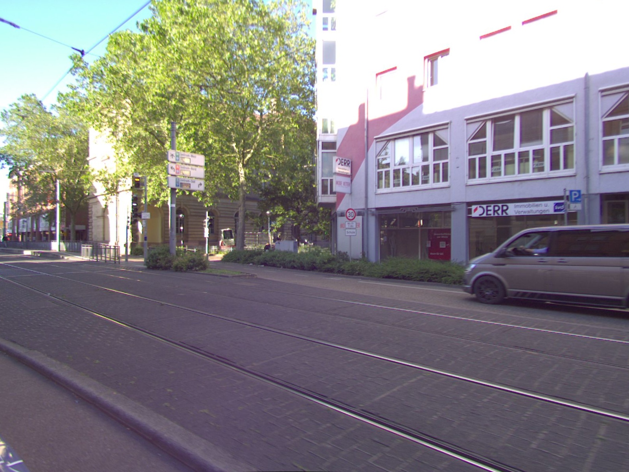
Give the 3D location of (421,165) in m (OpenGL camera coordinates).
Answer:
(4.74, 3.07, -17.77)

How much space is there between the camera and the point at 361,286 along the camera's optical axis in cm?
1293

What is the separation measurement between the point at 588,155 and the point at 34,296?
54.9 feet

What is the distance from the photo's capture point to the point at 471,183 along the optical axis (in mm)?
16256

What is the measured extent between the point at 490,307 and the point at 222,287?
670 centimetres

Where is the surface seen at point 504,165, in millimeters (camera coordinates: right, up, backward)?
(7245, 2633, -15446)

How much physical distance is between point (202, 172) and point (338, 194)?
7.06m

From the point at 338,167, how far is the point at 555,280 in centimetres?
1210

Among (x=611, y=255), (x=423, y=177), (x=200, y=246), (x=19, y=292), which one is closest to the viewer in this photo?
(x=611, y=255)

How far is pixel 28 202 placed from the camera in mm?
53047

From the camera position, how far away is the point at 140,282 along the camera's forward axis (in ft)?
38.4

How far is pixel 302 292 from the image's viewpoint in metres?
9.87

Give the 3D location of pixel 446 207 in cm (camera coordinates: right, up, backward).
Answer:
(552, 117, -1681)

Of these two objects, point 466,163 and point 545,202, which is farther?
point 466,163

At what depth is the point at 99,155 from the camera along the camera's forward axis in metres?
43.2

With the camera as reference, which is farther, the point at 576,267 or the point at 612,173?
the point at 612,173

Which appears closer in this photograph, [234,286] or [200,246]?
[234,286]

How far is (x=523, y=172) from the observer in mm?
15165

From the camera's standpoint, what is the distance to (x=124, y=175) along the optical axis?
3146 cm

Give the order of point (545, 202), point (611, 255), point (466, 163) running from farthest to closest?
1. point (466, 163)
2. point (545, 202)
3. point (611, 255)

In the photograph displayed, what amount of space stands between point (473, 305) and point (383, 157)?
471 inches

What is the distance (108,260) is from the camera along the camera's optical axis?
2271cm

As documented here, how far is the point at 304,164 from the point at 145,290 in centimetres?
1427
